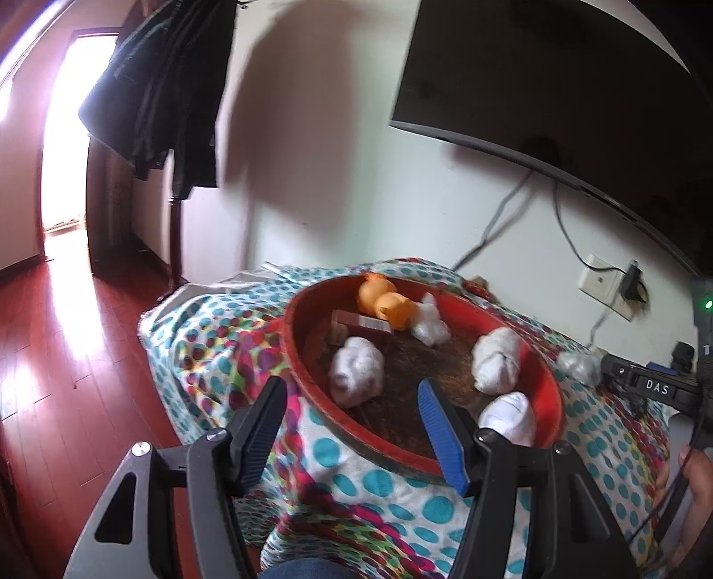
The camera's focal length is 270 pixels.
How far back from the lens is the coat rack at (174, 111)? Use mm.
485
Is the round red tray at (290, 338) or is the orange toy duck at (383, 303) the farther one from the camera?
orange toy duck
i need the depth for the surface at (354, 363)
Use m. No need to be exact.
0.22
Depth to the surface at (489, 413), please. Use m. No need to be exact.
0.21
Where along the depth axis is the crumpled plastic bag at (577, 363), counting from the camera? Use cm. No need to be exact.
33
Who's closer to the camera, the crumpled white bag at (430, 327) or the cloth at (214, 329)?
crumpled white bag
